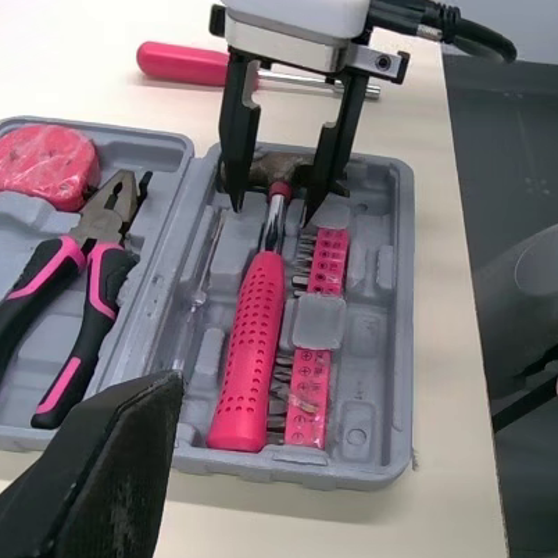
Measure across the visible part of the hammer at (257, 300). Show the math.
True size ≈ 2.1 cm
Endpoints: (238, 298), (283, 305)
Apparent size = √((283 − 238)² + (305 − 298)²) = 46 px
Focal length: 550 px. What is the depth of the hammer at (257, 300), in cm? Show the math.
Depth = focal length × true size ÷ apparent size = 550 × 2.1 ÷ 46 = 25.1 cm
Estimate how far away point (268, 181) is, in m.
0.296
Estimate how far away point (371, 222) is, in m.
0.298
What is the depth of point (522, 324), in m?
0.394
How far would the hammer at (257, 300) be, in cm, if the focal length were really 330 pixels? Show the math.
Depth = focal length × true size ÷ apparent size = 330 × 2.1 ÷ 46 = 15.1 cm
